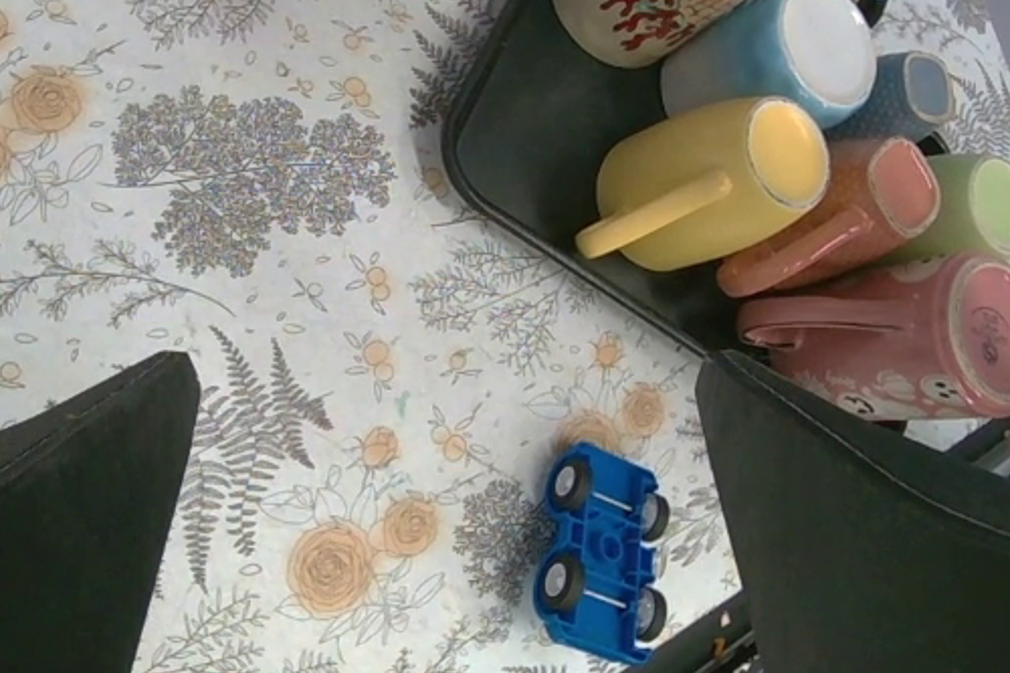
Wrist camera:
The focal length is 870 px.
**Turn the photo upside down with a half-turn. Is the pink mug located at (916, 340) then to the left or right of the yellow mug located at (714, 178)?
A) right
B) left**
B

**From the camera's view, which of right or left makes the statement 'the yellow mug located at (714, 178) lies to the ___ of the pink mug located at (916, 340)' true?
A) left
B) right**
A

**If a scanner read this picture from top to bottom, which of the blue mug located at (790, 49) or the pink mug located at (916, 340) would get scanned first?
A) the pink mug
B) the blue mug**
B

